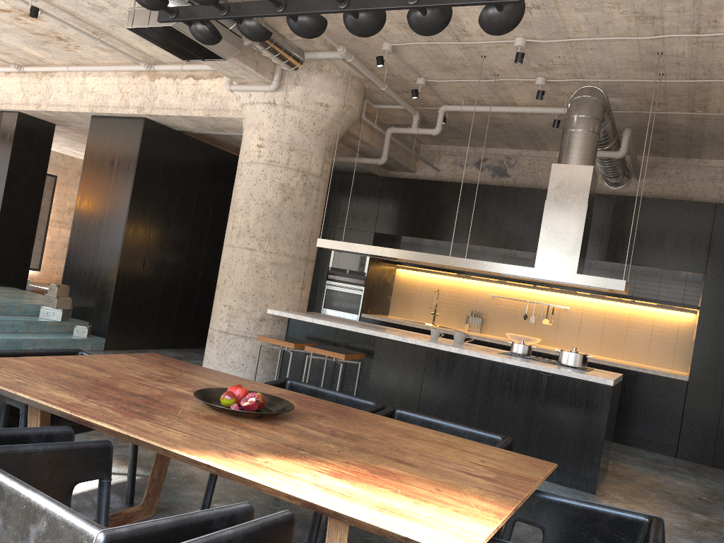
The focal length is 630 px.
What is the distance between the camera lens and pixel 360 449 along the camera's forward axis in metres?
2.40

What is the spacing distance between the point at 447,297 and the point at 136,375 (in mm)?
7145

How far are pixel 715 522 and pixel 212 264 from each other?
7156 mm

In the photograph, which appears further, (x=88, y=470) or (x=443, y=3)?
(x=443, y=3)

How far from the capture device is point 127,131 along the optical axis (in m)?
8.13

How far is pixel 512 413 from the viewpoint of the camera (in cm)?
547

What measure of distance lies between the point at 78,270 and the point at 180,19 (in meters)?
6.11

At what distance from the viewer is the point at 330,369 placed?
22.0 feet

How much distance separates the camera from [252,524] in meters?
1.65

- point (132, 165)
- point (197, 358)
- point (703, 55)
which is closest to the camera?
point (703, 55)

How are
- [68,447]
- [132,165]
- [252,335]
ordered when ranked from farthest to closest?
[132,165]
[252,335]
[68,447]

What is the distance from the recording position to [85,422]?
2209 millimetres

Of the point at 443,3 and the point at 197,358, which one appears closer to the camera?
the point at 443,3

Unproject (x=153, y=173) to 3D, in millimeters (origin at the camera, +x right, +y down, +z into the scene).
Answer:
(-2753, -1291, 8263)

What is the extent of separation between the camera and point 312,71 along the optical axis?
21.9 ft

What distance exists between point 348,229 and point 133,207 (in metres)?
3.10

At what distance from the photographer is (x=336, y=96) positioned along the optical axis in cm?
684

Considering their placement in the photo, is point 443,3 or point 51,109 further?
point 51,109

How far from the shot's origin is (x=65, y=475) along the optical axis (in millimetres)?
2031

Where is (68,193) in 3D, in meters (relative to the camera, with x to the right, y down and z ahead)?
(-7.92, -2.11, 16.93)

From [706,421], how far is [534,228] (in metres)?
3.05

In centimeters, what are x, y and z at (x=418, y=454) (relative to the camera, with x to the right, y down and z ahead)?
(22, 72, 247)

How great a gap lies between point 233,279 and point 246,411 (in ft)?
14.9
